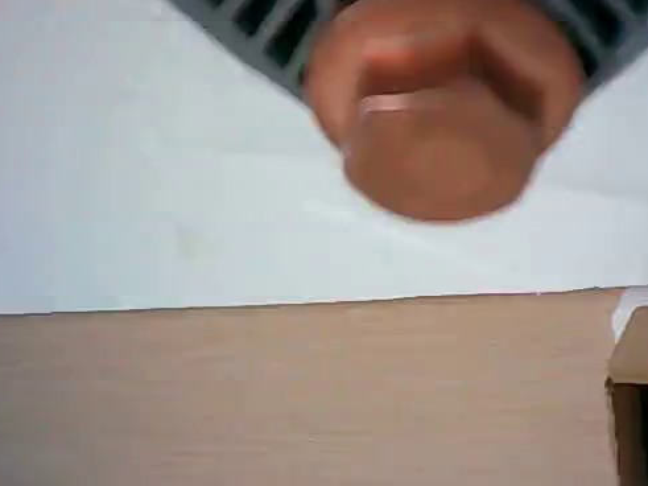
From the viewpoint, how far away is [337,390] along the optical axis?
0.944ft

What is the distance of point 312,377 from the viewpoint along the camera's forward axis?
11.31 inches

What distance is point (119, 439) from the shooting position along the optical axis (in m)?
0.29

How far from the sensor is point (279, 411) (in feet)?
0.95

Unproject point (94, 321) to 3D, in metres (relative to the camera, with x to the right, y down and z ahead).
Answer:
(-0.111, 0.038, 0.283)

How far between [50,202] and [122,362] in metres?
0.08

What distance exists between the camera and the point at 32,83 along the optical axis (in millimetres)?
266

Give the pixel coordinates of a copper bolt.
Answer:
(440, 101)

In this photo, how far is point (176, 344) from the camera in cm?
28.5

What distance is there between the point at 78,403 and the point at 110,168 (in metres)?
0.12

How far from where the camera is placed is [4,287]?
276 mm

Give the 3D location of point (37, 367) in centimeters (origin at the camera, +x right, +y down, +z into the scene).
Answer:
(-14.0, 6.1, 28.4)

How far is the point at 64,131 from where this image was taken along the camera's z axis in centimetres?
26.8

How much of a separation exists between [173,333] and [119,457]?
0.07 m

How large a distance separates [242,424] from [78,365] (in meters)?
0.09
